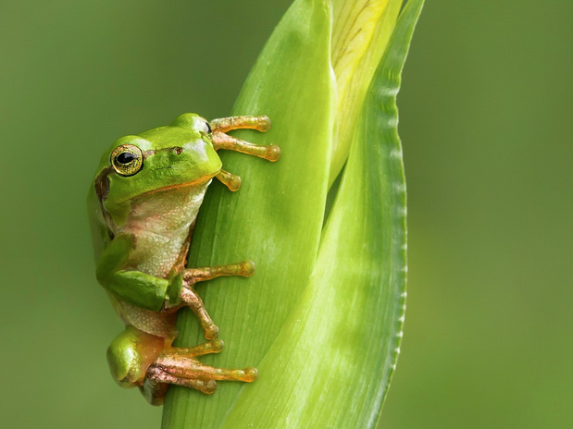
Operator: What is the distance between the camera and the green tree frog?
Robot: I'd estimate 18.3 cm.
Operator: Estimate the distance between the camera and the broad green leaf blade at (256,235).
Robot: Depth: 17.2 cm.
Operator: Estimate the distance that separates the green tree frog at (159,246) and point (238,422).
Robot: I'd say 2.7 cm.
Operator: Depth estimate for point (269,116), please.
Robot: 17.5 cm from the camera.
